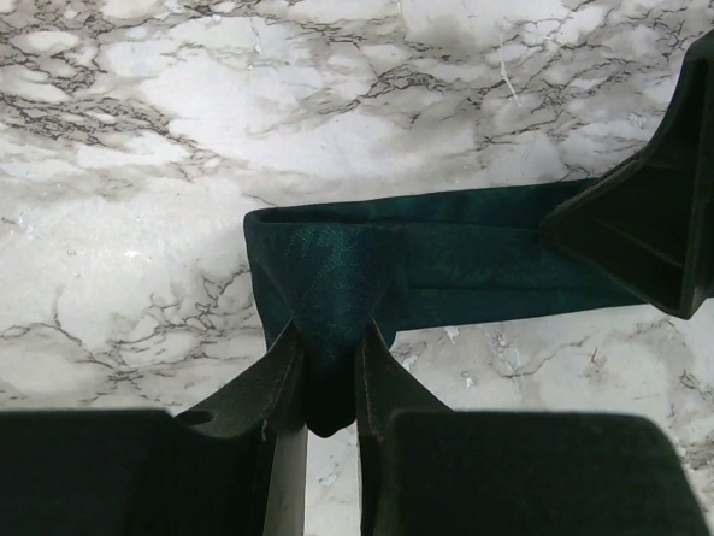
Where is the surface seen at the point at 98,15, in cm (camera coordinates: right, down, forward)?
(-11.7, -11.5, 21.2)

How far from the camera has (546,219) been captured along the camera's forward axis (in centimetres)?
22.9

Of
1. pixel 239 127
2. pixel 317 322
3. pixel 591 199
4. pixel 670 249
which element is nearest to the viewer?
pixel 317 322

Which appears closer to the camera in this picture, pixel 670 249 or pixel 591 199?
pixel 670 249

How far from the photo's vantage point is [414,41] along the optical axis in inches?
9.44

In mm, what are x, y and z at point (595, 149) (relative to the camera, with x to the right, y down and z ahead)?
(132, -65, 259)

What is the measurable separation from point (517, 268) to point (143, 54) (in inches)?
8.15

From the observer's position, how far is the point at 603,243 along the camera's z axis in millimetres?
211

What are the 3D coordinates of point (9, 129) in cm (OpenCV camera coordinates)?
(-15.3, -6.1, 20.5)

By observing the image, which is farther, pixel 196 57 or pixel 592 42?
pixel 592 42

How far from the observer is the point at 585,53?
258 mm

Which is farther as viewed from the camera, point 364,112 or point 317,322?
point 364,112

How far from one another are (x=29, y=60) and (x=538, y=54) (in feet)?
0.82

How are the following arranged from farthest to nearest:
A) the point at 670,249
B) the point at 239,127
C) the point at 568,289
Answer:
1. the point at 568,289
2. the point at 239,127
3. the point at 670,249

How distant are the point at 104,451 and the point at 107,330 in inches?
8.03

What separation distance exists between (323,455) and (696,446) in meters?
0.22

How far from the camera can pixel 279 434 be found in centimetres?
7.4

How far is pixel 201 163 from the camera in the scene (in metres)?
0.22

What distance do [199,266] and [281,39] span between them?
11.6 cm

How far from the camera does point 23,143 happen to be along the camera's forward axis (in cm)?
20.6

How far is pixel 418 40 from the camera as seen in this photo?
240 millimetres

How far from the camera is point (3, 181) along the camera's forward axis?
0.670ft

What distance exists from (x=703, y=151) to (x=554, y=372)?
14.5cm
